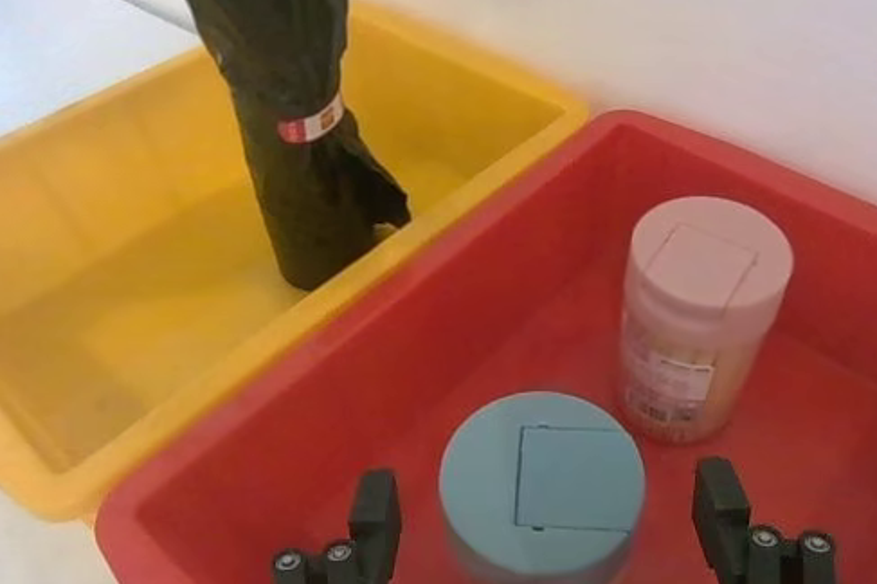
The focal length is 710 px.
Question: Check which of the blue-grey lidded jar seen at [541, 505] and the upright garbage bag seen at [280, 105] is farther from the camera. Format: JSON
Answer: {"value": "upright garbage bag"}

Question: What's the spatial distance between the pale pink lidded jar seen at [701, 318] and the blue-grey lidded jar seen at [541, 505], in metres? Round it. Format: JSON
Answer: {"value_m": 0.08}

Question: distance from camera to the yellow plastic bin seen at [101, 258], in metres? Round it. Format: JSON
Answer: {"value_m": 0.33}

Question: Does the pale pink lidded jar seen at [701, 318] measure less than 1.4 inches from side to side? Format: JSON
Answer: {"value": false}

